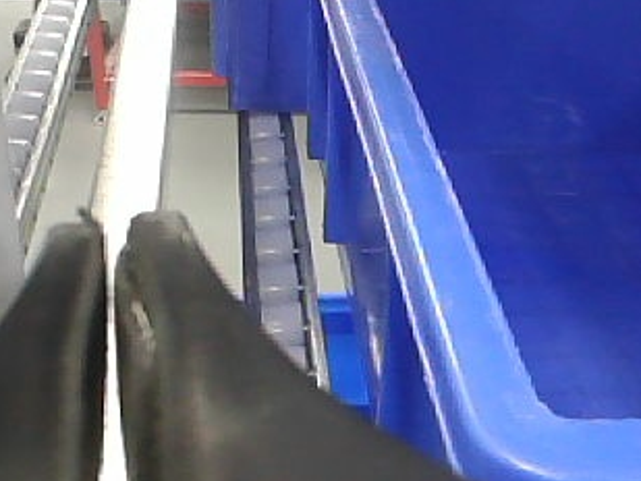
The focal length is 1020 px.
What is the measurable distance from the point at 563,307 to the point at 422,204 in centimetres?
27.8

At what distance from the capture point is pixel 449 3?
1.997 feet

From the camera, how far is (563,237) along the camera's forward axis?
576 mm

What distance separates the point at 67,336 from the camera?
0.097 meters

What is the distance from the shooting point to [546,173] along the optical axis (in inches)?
24.85

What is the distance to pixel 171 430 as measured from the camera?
7.9 cm

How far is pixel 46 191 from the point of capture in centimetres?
61.1

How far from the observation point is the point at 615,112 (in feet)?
2.094

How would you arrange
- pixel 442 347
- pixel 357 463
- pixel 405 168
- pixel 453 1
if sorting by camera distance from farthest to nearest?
pixel 453 1 → pixel 405 168 → pixel 442 347 → pixel 357 463

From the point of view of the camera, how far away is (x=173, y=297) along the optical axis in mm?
101

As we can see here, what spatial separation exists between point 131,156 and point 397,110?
0.315 meters

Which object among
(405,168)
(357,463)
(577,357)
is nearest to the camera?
(357,463)

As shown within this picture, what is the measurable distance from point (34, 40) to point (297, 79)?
0.203 meters

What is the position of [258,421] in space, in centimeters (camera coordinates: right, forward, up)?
(-0.5, 7.8, -1.4)

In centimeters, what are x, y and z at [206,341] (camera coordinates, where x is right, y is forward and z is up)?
(-1.0, 9.2, -0.9)

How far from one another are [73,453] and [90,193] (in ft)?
1.688

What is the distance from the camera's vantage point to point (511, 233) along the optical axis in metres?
0.573

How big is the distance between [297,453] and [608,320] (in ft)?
1.515

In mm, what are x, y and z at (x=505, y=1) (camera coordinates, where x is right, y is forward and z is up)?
(110, 609, 143)

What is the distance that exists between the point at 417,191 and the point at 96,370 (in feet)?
0.564

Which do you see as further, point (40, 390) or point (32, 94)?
point (32, 94)

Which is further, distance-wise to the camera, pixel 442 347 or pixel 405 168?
pixel 405 168

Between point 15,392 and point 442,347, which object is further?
point 442,347
